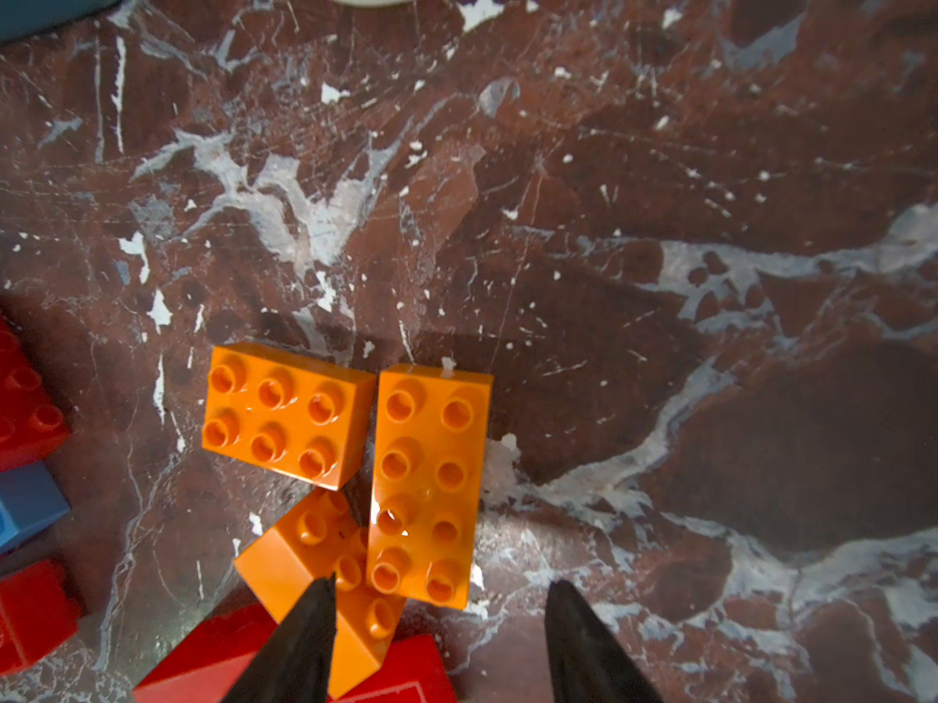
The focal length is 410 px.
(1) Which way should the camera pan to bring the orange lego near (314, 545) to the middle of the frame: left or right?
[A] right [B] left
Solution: [B] left
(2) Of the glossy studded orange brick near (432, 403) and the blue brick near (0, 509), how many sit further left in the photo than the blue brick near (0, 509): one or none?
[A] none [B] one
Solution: [A] none
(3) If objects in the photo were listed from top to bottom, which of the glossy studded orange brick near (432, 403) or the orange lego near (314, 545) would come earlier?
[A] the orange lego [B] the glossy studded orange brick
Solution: [B] the glossy studded orange brick
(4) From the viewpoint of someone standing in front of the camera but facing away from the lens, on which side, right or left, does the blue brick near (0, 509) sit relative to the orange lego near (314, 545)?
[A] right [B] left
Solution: [B] left
